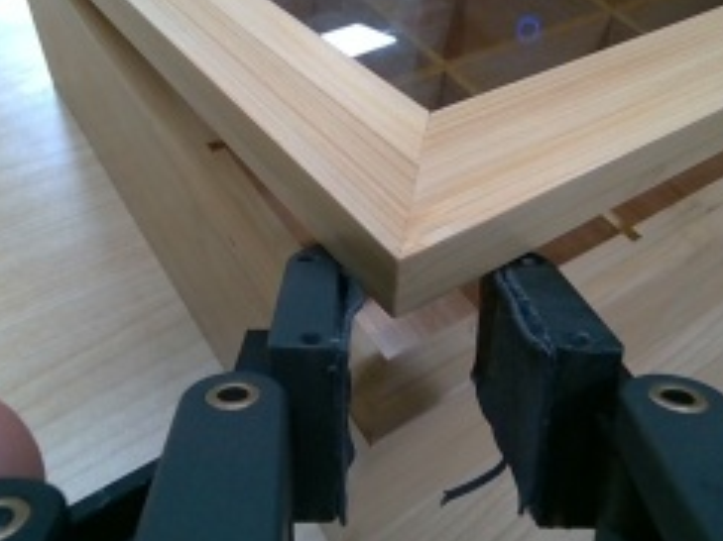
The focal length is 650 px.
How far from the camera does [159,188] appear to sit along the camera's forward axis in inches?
7.32

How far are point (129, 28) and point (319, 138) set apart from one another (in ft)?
0.25

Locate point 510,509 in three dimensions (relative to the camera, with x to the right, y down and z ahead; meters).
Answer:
(0.042, 0.067, 0.180)

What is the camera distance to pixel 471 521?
17.7 centimetres

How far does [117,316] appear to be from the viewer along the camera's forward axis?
205mm

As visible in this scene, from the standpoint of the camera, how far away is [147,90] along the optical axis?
0.554ft

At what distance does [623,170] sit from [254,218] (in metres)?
0.07

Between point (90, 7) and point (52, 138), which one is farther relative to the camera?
point (52, 138)

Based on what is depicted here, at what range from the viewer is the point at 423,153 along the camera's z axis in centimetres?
9.4

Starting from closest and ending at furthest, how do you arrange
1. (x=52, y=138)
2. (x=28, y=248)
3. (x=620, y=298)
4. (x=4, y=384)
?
(x=620, y=298)
(x=4, y=384)
(x=28, y=248)
(x=52, y=138)

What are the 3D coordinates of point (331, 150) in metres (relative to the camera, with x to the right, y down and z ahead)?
(-0.004, -0.017, 0.094)

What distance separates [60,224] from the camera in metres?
0.23

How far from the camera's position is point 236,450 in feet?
0.20

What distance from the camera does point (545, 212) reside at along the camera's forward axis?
9.3 centimetres

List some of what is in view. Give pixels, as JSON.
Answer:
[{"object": "glass-paned lid", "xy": [495, 93]}]

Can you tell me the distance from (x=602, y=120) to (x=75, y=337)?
166 mm

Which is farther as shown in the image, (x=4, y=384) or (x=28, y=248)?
(x=28, y=248)

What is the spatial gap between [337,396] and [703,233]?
0.13 metres
